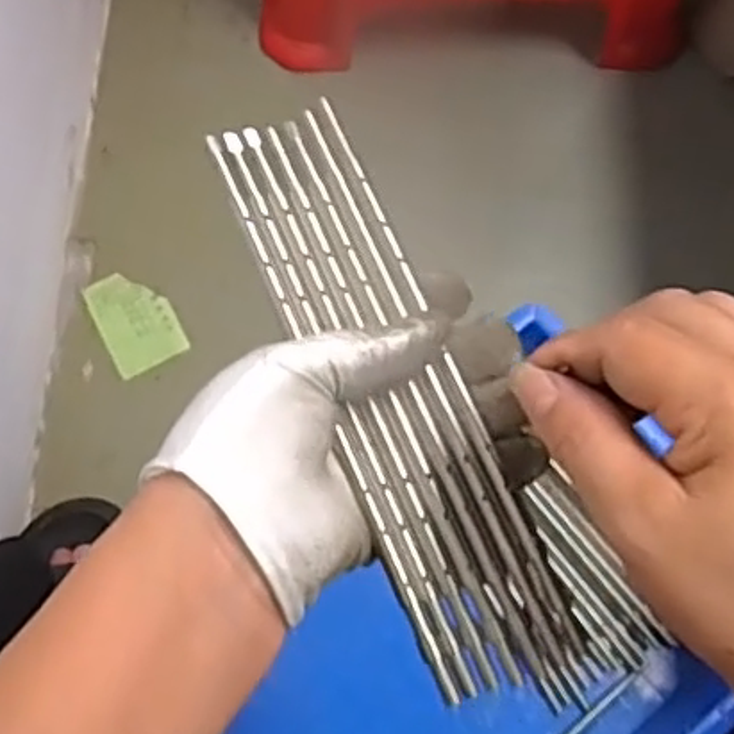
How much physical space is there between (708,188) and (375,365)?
0.660 meters

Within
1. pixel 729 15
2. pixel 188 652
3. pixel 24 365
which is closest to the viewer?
pixel 188 652

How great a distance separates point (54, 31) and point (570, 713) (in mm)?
654

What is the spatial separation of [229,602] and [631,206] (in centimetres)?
70.2

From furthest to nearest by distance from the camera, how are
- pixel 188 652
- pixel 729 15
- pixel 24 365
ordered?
pixel 729 15, pixel 24 365, pixel 188 652

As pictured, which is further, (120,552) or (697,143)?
(697,143)

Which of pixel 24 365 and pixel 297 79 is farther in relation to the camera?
pixel 297 79

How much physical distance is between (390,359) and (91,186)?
0.633 m

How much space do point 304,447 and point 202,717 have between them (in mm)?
85

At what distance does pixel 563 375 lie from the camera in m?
0.317

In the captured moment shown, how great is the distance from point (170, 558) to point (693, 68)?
32.45 inches

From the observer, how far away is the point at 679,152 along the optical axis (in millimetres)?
935

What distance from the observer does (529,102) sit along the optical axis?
0.968 m

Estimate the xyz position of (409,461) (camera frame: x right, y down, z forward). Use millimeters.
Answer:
(14, 33, 370)

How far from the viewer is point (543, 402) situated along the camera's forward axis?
0.319 metres

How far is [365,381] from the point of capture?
1.134ft

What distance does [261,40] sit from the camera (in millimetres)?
942

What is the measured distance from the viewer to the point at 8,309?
749 mm

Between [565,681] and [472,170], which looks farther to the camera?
[472,170]

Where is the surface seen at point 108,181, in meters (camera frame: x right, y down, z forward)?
(-0.235, -0.168, 0.909)

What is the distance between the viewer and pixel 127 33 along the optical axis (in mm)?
943

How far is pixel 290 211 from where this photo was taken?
1.251 ft

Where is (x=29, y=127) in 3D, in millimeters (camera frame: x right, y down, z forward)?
(-253, -179, 743)
